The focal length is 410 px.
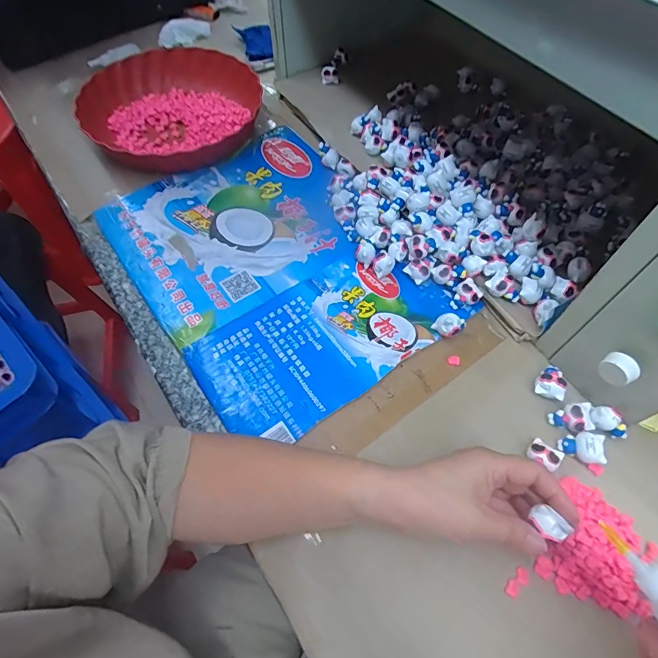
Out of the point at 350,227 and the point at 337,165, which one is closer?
the point at 350,227

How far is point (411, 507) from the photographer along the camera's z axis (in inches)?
11.26

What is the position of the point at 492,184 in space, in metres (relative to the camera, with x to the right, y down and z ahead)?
(0.187, -0.165, 0.464)

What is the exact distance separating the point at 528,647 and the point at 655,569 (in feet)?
0.406

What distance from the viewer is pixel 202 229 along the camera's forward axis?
1.640 feet

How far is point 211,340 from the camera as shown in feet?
1.371

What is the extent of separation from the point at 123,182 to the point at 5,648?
19.88 inches

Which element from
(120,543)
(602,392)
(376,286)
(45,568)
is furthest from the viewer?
(376,286)

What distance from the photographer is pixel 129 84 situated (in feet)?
1.995

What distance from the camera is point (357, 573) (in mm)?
323

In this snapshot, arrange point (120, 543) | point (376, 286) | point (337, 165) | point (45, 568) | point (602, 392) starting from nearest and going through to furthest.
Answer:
point (45, 568) → point (120, 543) → point (602, 392) → point (376, 286) → point (337, 165)

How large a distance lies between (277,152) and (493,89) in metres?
0.332

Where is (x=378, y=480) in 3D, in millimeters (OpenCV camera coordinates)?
(37, 112, 300)

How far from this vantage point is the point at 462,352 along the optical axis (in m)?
0.409

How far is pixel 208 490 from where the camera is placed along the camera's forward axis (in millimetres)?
300

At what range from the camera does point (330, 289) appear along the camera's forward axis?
450 mm

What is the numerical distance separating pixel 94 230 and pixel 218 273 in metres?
0.188

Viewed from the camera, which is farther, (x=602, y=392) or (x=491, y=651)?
(x=602, y=392)

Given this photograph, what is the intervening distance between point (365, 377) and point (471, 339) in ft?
0.392

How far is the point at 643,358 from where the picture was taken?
0.318 m

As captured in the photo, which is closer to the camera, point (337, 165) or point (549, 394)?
point (549, 394)

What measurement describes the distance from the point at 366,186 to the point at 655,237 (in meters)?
0.310

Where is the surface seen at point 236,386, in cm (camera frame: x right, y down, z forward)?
(-9.0, 5.5, 39.3)
